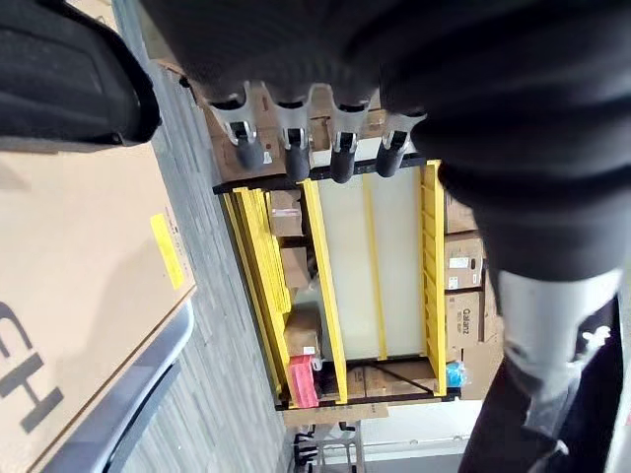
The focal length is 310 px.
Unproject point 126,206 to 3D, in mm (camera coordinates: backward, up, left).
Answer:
(-381, 60, 244)

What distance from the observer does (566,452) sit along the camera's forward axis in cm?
19.1

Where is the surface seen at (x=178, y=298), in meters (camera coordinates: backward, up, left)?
(-0.478, -0.069, 0.225)

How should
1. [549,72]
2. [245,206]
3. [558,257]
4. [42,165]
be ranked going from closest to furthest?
[549,72] → [558,257] → [42,165] → [245,206]

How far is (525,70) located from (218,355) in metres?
1.661

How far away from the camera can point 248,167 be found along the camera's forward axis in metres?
0.190

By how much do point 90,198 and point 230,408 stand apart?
154.7 cm

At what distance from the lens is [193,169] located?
4.825 ft

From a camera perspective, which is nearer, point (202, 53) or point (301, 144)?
point (202, 53)

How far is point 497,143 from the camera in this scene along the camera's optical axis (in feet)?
0.267

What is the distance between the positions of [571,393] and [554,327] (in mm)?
71

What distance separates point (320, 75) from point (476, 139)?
46 mm

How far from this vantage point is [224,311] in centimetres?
163.1

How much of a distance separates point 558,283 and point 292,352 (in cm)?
216.7

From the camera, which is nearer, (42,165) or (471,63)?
(471,63)

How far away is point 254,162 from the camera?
0.616 feet

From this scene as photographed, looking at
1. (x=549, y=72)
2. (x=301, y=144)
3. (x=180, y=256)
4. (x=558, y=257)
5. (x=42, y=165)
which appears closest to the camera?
(x=549, y=72)

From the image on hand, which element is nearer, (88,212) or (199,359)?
(88,212)

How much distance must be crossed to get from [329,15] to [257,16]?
0.016 metres

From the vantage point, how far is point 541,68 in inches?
2.58

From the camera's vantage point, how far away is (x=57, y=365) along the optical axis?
264 millimetres

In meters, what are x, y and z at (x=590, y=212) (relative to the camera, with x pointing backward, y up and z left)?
(-0.083, 0.011, -0.073)

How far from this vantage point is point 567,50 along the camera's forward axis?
0.204 ft
